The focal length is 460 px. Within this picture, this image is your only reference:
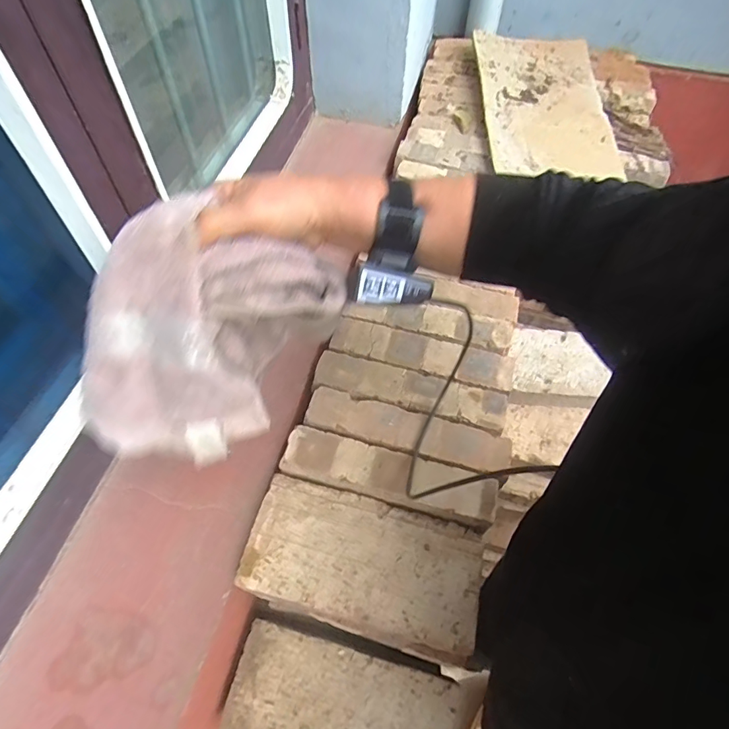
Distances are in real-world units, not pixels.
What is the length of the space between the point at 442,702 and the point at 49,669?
0.381 metres

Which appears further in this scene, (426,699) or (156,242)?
(426,699)

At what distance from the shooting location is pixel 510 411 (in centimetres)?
71.6

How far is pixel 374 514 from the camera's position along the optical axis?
478 millimetres

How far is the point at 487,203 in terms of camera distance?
350 millimetres

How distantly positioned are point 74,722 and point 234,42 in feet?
2.911

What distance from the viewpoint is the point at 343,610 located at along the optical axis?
42.7 cm

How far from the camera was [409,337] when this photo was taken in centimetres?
59.9

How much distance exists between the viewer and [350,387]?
549mm

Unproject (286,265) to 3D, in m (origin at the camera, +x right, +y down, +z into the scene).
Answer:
(-0.060, -0.076, 0.350)

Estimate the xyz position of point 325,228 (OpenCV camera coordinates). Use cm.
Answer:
(-3.0, -10.6, 35.5)

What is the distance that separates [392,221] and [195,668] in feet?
1.405

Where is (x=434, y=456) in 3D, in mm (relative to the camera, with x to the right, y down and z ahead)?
(77, 101, 502)

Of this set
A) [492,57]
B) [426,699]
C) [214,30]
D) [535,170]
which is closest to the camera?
[426,699]

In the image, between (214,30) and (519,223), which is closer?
(519,223)

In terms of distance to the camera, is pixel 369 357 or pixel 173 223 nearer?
pixel 173 223

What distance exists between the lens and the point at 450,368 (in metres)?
0.567

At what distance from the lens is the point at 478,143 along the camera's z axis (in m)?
0.875

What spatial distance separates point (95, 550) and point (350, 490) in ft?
0.874

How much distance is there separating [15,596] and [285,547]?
24.9 centimetres

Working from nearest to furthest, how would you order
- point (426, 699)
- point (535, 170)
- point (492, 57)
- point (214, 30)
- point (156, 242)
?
point (156, 242)
point (426, 699)
point (214, 30)
point (535, 170)
point (492, 57)

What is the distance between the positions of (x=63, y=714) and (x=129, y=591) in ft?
0.326

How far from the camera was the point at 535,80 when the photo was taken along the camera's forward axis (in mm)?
990
